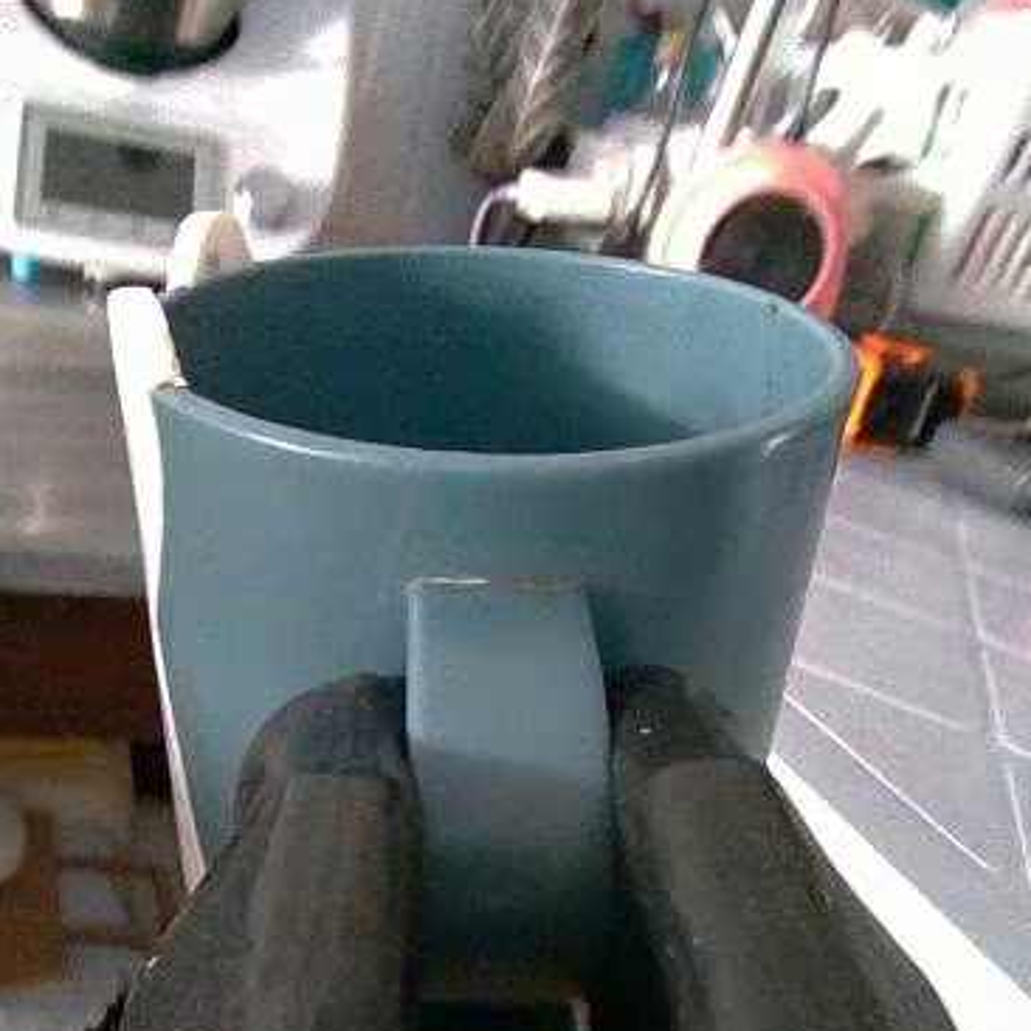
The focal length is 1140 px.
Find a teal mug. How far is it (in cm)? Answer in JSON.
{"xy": [491, 474], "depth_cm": 8.5}
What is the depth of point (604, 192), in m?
0.797
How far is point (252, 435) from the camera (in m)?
0.090
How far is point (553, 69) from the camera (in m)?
0.842
